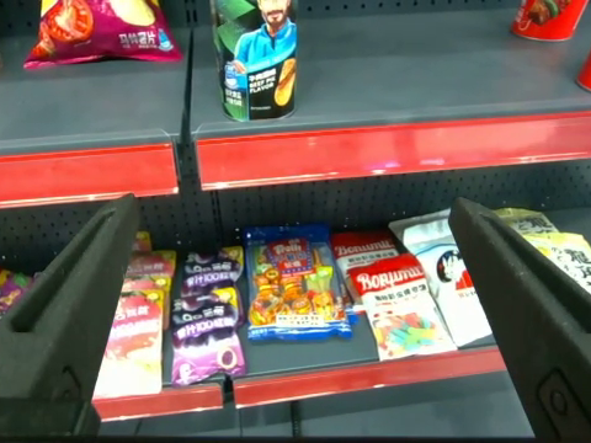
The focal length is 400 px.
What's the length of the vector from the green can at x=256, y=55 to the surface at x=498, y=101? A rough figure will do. roughly 21 centimetres
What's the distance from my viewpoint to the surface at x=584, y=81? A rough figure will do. roughly 39 centimetres
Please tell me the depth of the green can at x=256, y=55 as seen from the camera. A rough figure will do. roughly 29 centimetres
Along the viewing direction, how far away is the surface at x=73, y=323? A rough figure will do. roughly 8 centimetres
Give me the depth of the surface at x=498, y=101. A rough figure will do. roughly 36 centimetres
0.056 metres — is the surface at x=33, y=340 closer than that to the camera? no
